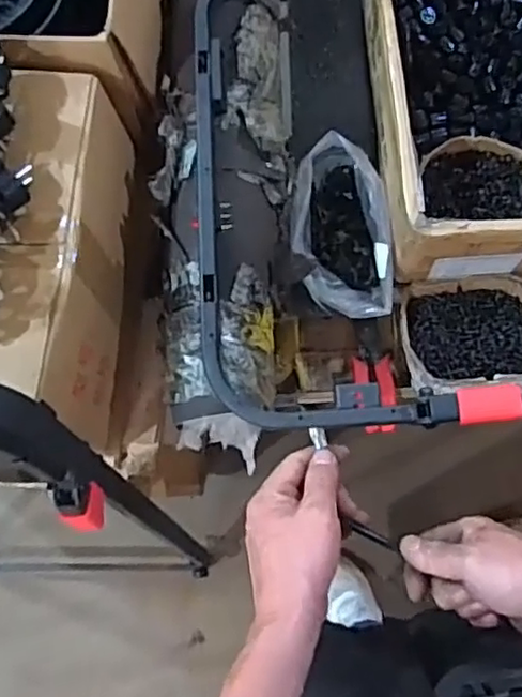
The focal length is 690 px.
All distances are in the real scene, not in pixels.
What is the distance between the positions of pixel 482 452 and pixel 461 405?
0.963 metres

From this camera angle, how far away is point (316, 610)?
21.16 inches

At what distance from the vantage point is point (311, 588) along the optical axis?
53.5 cm

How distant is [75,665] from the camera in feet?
4.974

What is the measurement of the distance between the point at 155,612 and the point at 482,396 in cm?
111.7

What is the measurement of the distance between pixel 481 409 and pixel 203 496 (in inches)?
38.02

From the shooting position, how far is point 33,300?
0.615m

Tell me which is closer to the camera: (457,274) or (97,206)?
(97,206)

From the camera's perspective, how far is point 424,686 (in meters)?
0.575

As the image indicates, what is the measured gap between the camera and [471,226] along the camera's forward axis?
0.673 m

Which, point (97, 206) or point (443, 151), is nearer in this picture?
point (97, 206)

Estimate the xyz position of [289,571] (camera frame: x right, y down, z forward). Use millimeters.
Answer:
(23, 161, 539)

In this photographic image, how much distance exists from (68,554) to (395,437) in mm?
711

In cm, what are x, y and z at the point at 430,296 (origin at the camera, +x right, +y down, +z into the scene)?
(20.8, -6.6, 82.7)

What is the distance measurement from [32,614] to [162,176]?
3.736 ft

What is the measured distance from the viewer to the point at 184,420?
0.669 metres

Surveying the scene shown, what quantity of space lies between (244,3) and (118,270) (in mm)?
324

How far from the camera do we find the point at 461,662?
587mm

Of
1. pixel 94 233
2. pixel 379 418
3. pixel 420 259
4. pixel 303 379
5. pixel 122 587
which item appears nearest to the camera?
pixel 379 418

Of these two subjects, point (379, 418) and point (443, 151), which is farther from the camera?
point (443, 151)

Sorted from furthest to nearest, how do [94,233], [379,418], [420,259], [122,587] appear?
[122,587], [420,259], [94,233], [379,418]

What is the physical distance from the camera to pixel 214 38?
2.251 feet

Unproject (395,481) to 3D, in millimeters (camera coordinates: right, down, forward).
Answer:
(284, 270, 1474)
